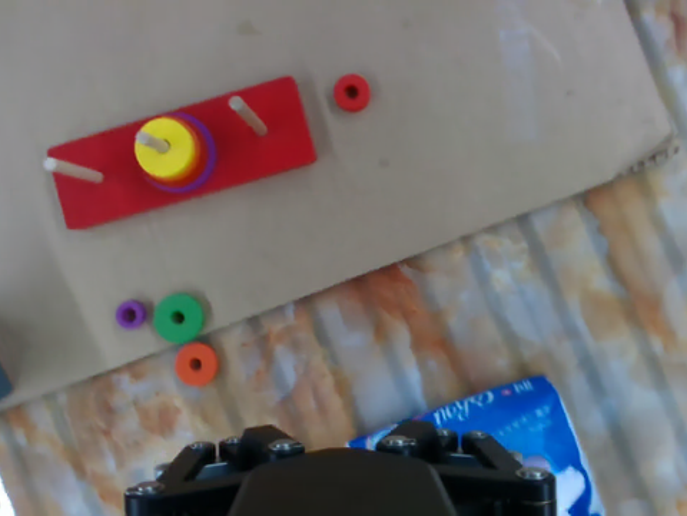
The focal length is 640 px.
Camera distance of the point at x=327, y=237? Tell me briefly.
Its depth is about 17.4 in.
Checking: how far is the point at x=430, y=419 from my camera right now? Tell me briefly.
16.5 in, roughly.
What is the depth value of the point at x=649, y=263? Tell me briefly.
Approximately 17.0 in.
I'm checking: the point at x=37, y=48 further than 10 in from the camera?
Yes
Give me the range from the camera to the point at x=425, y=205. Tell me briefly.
It's roughly 17.2 in from the lens.
